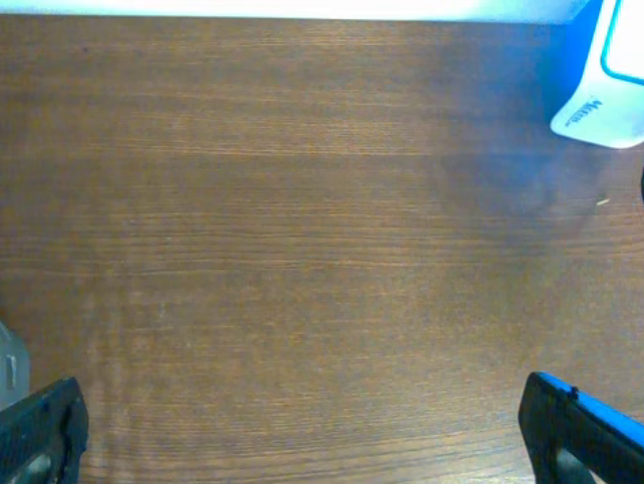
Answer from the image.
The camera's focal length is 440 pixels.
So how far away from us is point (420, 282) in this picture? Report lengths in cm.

The camera is 38.4 centimetres from point (420, 282).

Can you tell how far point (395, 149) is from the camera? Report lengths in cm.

Point (395, 149) sits about 41.4 centimetres away.

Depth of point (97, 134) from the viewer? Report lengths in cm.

38.7 centimetres from the camera.

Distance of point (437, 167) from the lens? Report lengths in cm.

Somewhere near 41.4 centimetres.

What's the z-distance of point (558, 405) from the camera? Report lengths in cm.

Roughly 8.4 centimetres from the viewpoint.

